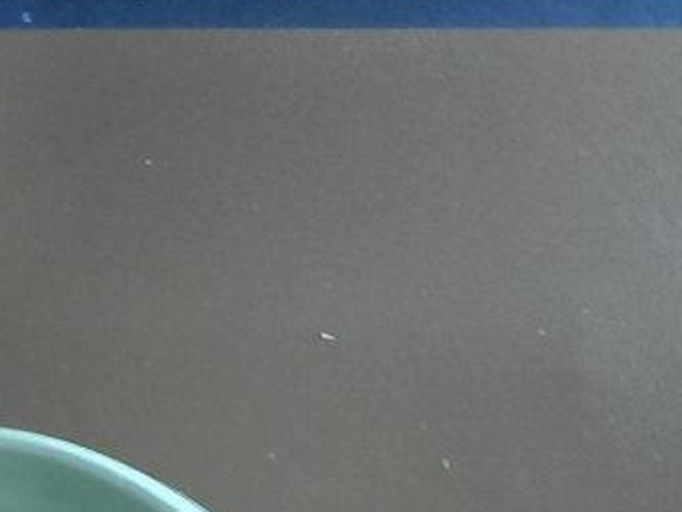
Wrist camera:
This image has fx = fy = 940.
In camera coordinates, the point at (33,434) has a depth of 21 cm.
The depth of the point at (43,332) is 22 cm.
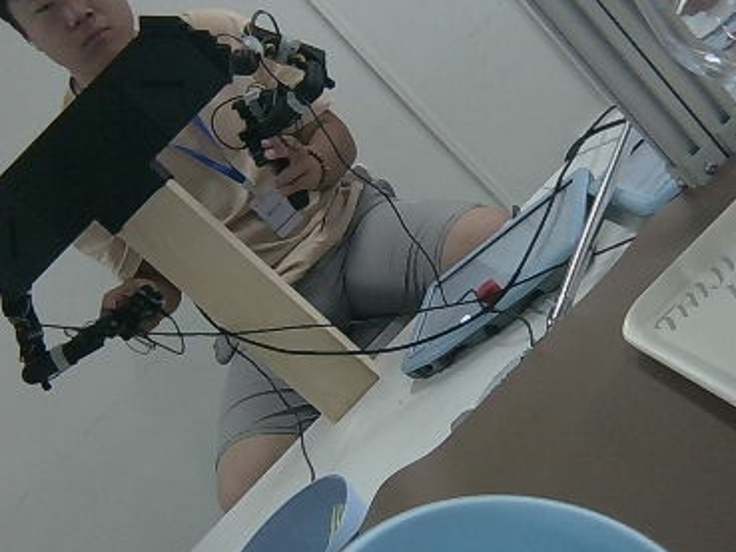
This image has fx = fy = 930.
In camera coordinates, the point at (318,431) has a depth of 135 cm.
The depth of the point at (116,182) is 122 cm.
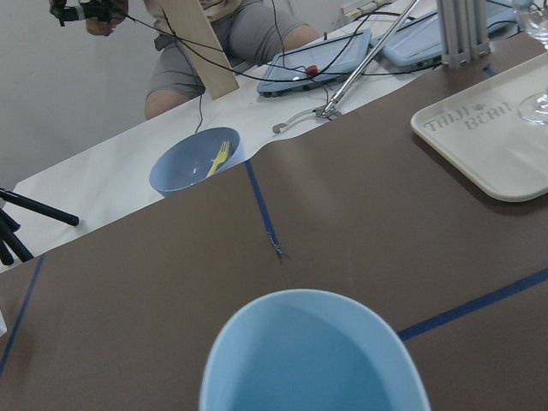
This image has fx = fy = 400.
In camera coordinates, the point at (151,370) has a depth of 43 cm.
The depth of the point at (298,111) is 96 cm.
